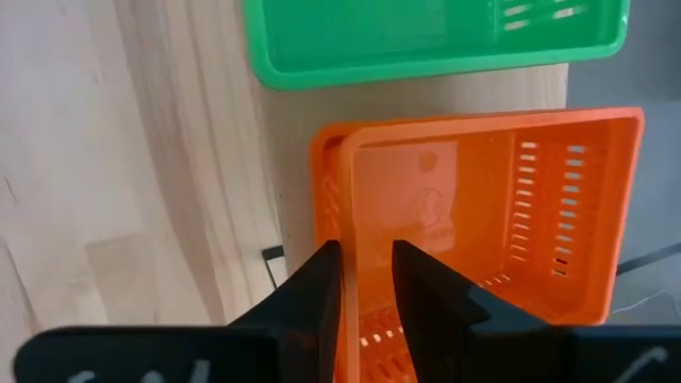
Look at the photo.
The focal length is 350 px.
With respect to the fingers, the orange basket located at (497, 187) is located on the right.
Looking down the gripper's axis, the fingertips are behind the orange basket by 10.4 centimeters.
